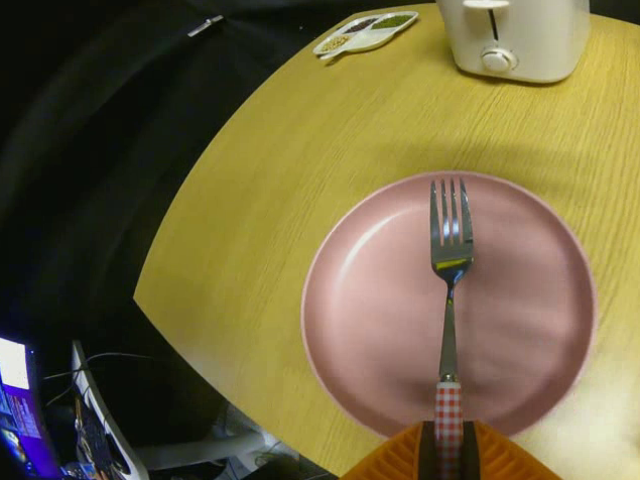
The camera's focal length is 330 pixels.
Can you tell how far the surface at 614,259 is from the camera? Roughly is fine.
Looks like 16 cm.
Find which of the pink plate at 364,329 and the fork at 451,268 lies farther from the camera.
The pink plate is further.
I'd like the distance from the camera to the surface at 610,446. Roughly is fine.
The camera is 10 cm from the surface at 610,446.
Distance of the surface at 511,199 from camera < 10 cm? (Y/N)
N
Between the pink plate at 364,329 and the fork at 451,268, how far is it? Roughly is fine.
It's about 9 cm.
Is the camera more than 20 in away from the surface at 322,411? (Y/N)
N
